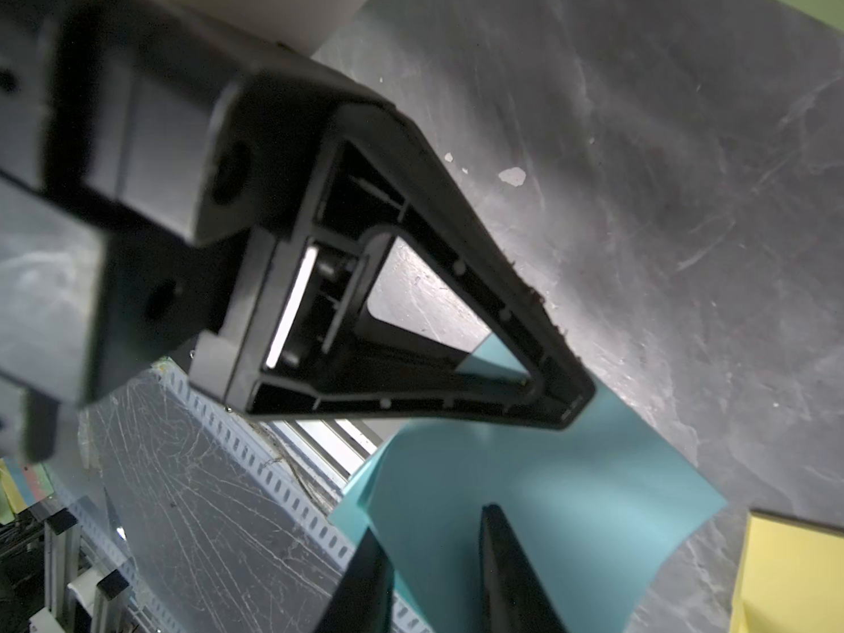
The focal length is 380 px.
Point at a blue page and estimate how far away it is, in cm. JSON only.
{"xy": [600, 494], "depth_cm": 10.2}
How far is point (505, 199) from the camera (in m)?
0.197
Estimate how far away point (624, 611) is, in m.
0.098
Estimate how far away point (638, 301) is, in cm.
18.3
